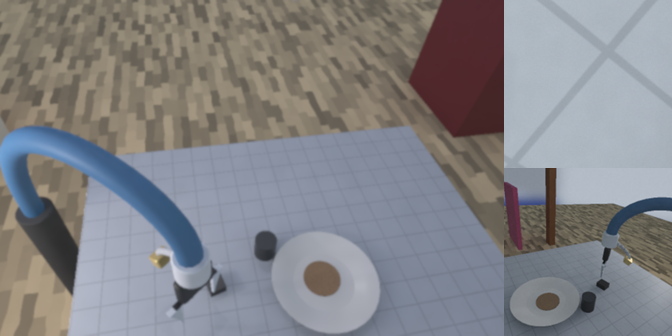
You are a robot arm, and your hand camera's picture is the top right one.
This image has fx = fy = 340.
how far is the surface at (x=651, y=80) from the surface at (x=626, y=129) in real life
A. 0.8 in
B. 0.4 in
A. 0.8 in
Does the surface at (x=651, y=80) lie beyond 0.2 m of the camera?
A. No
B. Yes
A. No
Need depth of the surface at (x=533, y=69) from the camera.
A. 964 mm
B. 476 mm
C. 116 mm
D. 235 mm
C. 116 mm
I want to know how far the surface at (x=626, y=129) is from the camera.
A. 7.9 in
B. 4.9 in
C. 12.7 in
B. 4.9 in
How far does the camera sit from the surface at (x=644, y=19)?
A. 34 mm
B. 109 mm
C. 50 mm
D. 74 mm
B. 109 mm
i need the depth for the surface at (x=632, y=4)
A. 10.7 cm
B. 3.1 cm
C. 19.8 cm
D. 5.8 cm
A. 10.7 cm
